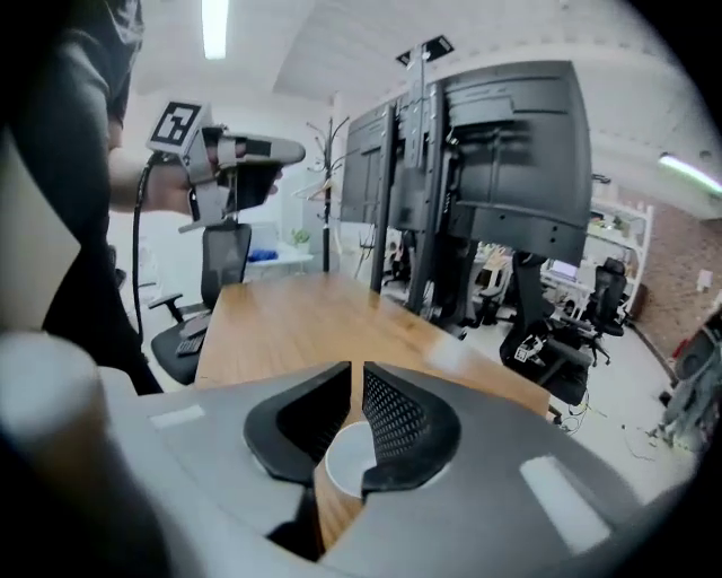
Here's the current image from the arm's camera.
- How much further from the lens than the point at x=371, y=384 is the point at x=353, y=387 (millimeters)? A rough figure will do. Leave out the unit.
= 164
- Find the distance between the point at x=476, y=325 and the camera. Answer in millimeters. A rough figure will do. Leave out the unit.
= 934
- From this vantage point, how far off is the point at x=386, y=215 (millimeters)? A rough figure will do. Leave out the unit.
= 583
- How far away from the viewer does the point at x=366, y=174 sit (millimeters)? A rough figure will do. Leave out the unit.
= 746
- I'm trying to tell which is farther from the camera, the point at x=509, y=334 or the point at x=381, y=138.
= point at x=509, y=334
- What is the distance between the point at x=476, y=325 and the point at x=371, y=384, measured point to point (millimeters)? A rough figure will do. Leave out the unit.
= 1130
